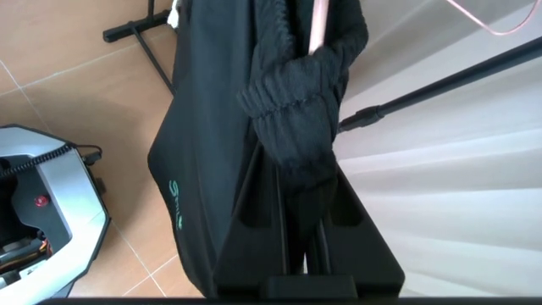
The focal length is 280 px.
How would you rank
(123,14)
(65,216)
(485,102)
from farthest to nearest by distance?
1. (123,14)
2. (65,216)
3. (485,102)

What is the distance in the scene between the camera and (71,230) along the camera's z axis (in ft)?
2.591

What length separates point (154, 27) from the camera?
115.3 cm

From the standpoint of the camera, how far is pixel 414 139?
0.739 metres

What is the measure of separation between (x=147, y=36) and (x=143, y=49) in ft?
0.207

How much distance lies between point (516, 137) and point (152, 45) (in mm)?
1230

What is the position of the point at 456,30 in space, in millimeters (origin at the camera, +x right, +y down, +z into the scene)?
(362, -242, 528)

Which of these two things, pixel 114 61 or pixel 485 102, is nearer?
pixel 485 102

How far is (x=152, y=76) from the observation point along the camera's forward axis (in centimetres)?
112.4

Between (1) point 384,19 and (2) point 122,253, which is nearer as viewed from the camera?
(1) point 384,19

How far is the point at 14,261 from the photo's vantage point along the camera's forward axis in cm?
75.4

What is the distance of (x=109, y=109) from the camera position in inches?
40.64

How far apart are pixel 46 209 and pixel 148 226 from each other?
332mm

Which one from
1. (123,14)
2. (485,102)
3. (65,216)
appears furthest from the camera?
(123,14)

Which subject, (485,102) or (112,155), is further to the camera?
(112,155)

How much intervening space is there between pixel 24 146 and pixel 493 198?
129.9 cm

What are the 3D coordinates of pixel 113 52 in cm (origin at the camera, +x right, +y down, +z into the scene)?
(-63.3, -40.4, 107.9)

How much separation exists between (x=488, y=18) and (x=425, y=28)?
11.4 cm

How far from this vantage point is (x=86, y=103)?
3.291 feet

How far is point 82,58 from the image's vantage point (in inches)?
40.45

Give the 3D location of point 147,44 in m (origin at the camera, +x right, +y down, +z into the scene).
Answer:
(-0.516, -0.457, 1.131)

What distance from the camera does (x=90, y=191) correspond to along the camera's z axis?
845 mm

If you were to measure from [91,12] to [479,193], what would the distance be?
1.453 metres
